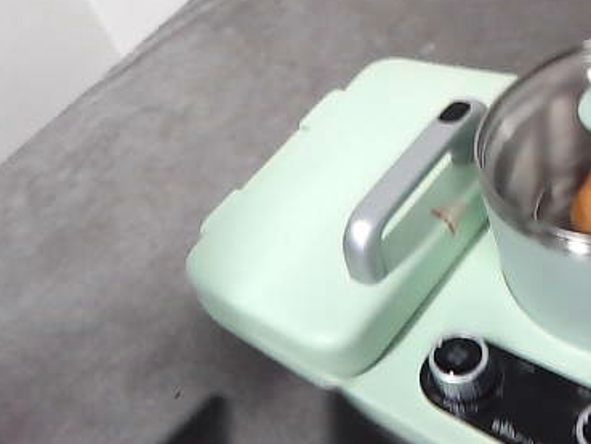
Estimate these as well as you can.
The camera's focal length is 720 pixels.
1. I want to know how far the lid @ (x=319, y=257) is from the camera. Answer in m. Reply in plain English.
The distance from the camera to the lid @ (x=319, y=257) comes out to 0.474 metres.
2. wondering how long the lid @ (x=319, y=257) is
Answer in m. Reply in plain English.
The span of the lid @ (x=319, y=257) along its longest direction is 0.262 metres.
